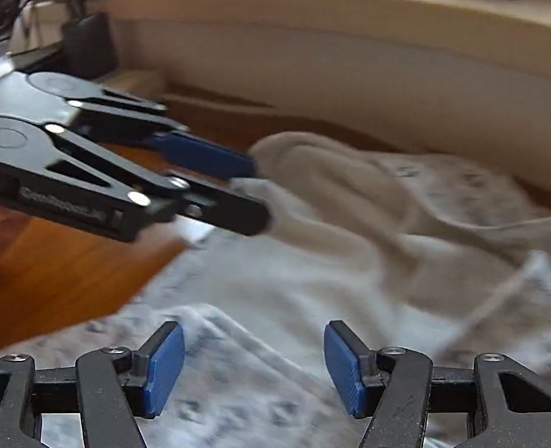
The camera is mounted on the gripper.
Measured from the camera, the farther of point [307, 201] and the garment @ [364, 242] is point [307, 201].
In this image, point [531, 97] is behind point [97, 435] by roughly 172 mm.
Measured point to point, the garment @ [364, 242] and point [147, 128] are 134 mm apart.
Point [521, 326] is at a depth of 150 mm.
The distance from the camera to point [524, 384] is 72 mm.
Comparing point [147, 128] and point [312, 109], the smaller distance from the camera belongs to point [147, 128].
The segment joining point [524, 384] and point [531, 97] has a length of 219 mm.
